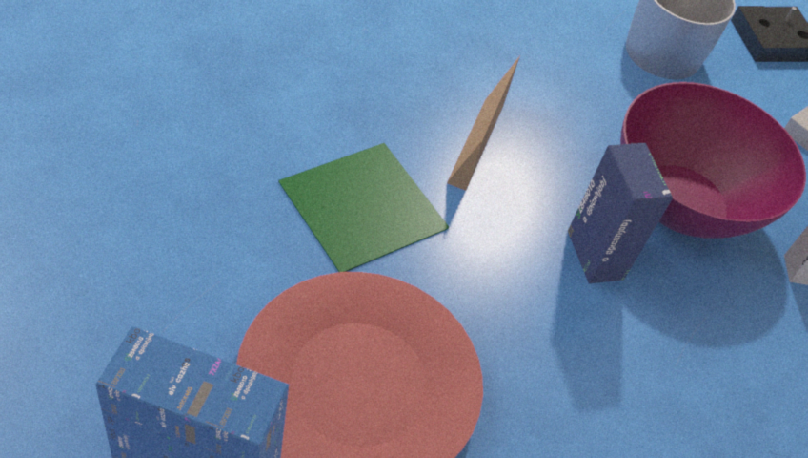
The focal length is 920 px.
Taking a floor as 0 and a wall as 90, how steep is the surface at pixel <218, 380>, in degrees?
0 degrees
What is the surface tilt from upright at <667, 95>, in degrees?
14 degrees
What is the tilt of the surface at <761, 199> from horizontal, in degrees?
55 degrees
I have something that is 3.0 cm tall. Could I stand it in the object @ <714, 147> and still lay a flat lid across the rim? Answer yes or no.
Yes
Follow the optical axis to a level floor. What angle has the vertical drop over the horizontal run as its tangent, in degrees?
51 degrees
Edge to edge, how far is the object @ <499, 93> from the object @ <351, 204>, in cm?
2.4 cm
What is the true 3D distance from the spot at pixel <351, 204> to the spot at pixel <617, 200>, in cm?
20.0 cm
